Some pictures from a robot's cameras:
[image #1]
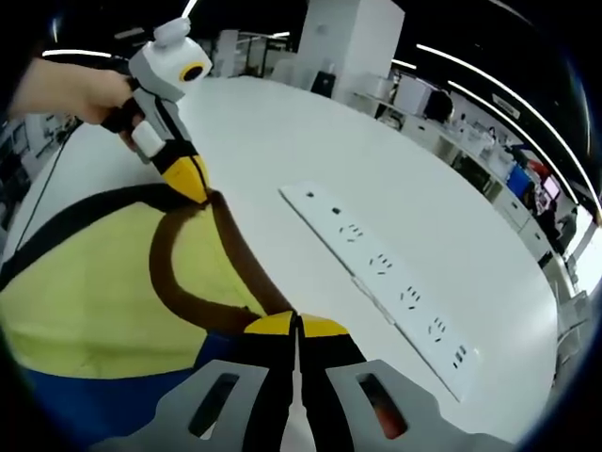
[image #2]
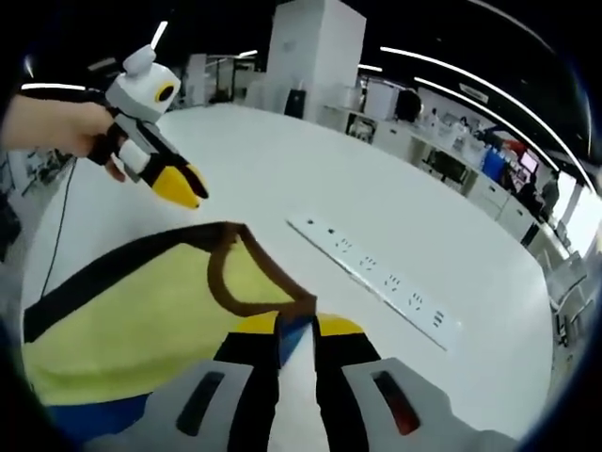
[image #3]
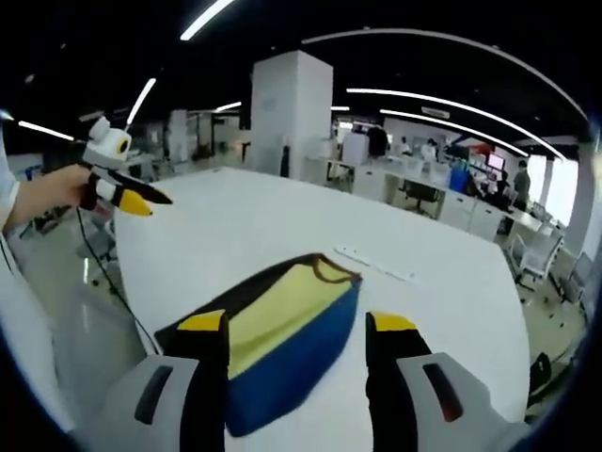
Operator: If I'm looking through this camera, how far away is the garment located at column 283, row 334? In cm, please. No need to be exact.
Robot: 30
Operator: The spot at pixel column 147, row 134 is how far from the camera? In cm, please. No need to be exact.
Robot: 421
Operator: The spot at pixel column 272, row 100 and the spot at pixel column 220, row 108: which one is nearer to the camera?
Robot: spot at pixel column 272, row 100
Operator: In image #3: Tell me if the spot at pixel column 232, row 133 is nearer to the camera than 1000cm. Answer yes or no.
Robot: yes
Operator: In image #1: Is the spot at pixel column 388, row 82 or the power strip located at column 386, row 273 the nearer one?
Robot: power strip located at column 386, row 273
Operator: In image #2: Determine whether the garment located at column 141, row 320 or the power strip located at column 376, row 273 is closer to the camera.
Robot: garment
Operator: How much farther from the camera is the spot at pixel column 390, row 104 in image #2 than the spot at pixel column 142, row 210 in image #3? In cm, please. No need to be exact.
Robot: 151
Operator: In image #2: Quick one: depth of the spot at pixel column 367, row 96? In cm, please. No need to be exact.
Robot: 179
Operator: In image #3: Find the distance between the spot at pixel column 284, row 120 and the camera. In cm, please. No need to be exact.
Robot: 281
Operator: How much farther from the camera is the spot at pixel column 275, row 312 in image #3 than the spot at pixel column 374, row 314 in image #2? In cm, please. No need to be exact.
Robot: 17
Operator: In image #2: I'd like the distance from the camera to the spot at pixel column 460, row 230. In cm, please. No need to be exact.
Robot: 35
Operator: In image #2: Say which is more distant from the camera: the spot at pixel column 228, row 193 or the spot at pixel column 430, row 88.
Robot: spot at pixel column 430, row 88
